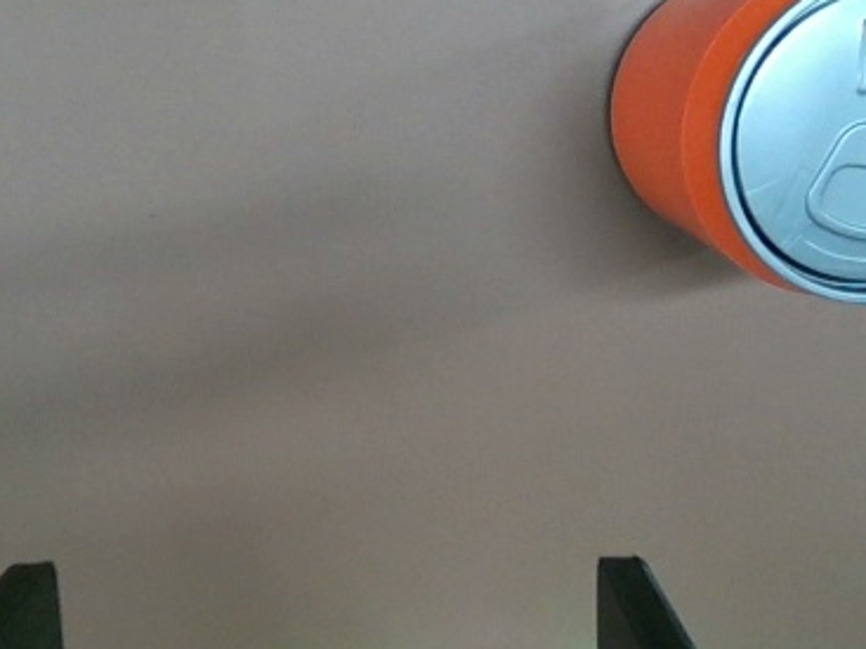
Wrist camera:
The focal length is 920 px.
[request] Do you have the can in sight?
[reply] Yes.
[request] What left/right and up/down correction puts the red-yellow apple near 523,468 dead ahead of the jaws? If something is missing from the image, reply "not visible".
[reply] not visible
